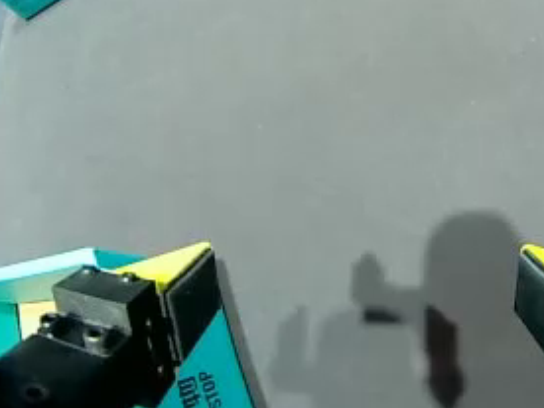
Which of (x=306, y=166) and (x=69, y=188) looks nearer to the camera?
(x=306, y=166)

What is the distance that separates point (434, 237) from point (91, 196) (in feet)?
1.080

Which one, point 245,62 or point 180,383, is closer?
point 180,383

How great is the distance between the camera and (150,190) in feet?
1.254

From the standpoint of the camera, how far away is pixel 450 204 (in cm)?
28.8

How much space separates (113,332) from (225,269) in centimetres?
26.2

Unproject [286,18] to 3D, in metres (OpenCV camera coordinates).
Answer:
(0.009, -0.170, 0.361)

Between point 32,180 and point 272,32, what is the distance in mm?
340

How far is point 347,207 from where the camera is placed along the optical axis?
0.315 meters

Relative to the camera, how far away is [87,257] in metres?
0.218

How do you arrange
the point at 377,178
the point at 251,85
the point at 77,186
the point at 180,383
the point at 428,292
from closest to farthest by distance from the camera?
1. the point at 180,383
2. the point at 428,292
3. the point at 377,178
4. the point at 251,85
5. the point at 77,186

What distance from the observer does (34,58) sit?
49.8cm

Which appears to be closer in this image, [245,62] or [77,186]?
[245,62]

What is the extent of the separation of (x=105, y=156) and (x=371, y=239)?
10.90 inches

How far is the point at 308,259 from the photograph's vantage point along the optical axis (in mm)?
320

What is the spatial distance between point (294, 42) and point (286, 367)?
276 mm

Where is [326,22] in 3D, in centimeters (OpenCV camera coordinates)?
(4.5, -16.1, 34.6)

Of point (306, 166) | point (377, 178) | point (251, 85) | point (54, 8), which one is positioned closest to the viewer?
point (377, 178)

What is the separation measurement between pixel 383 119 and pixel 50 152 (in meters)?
0.379

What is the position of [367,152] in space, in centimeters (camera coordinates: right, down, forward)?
(7.4, -3.9, 31.6)

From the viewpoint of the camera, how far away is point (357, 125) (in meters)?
0.322

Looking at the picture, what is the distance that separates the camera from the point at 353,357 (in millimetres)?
297

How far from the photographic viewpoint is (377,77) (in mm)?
321
